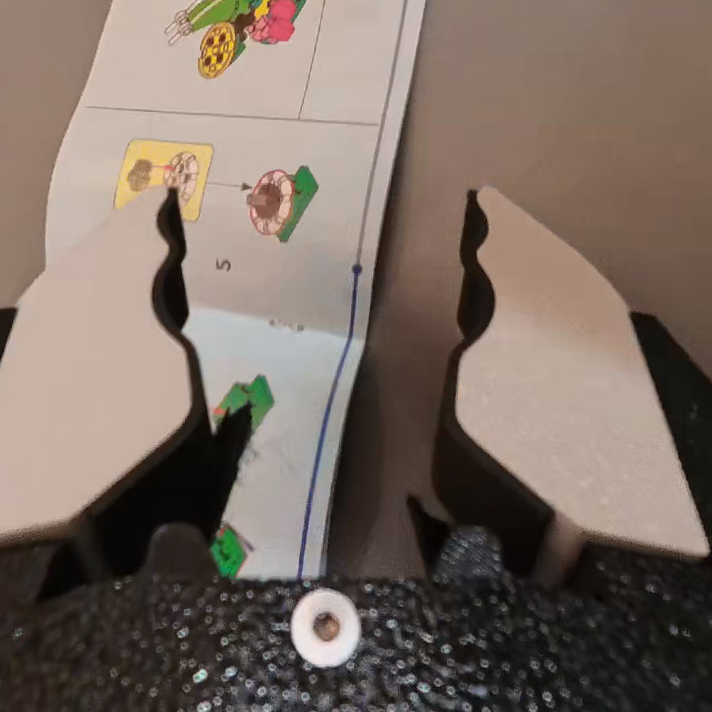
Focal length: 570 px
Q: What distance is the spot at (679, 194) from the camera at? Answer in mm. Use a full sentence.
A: The camera is separated from the spot at (679, 194) by 155 mm.
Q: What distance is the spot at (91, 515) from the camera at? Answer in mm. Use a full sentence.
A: The camera is separated from the spot at (91, 515) by 65 mm.
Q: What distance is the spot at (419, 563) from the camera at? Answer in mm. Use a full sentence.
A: The camera is separated from the spot at (419, 563) by 177 mm.
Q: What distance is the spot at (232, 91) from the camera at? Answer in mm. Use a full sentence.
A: The camera is separated from the spot at (232, 91) by 184 mm.
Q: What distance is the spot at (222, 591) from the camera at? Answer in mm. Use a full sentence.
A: The camera is separated from the spot at (222, 591) by 57 mm.
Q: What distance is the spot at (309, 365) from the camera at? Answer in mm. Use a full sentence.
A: The camera is separated from the spot at (309, 365) by 178 mm.
